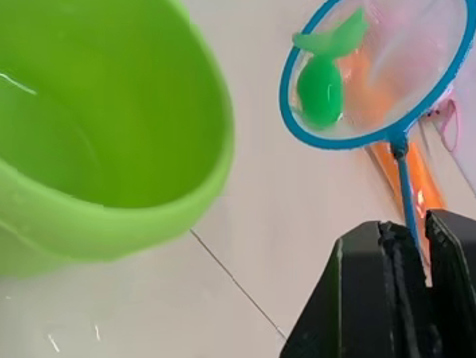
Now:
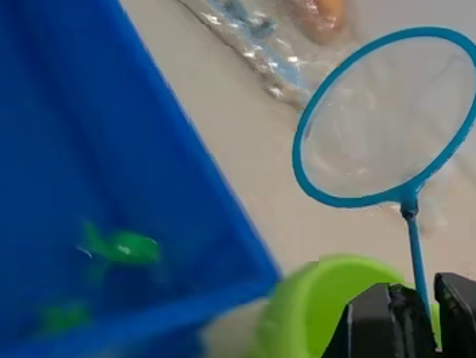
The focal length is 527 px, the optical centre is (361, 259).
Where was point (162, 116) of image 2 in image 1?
out of view
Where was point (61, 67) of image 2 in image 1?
out of view
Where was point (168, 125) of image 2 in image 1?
out of view
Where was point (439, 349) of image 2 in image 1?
on the gripper
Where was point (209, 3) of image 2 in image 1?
out of view
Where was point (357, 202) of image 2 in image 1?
moved
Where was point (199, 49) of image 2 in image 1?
out of view
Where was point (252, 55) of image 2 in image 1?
out of view
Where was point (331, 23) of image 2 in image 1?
out of view
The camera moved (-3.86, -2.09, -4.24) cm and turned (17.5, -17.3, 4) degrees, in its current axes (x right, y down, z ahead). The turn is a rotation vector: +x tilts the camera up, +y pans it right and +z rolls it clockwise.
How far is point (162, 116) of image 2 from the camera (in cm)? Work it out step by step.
Match in image 1: out of view, so can't triangulate
Depth ≈ 26.3 cm
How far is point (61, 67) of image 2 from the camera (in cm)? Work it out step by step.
Match in image 1: out of view, so can't triangulate
Depth ≈ 30.0 cm
